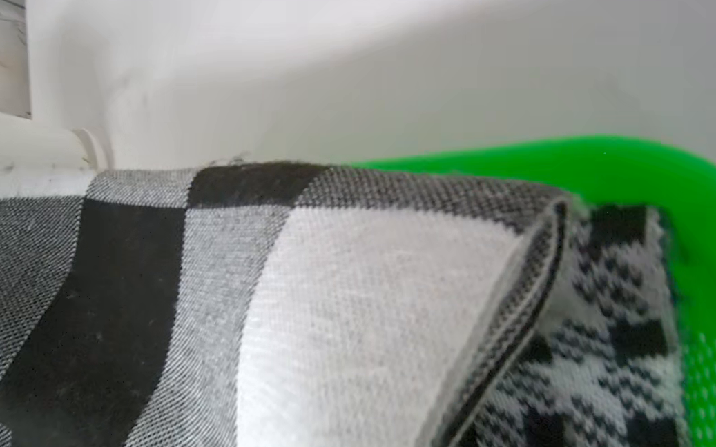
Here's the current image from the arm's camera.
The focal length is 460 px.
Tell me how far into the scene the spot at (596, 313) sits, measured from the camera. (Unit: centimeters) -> Its depth is about 16.3 cm.
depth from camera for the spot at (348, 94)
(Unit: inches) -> Approximately 13.6 in.
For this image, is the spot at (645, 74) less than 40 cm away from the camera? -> yes
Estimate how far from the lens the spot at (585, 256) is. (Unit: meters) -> The depth is 0.163 m.
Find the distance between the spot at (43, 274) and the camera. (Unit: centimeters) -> Close to 21.9 cm.
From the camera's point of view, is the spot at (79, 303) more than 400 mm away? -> no
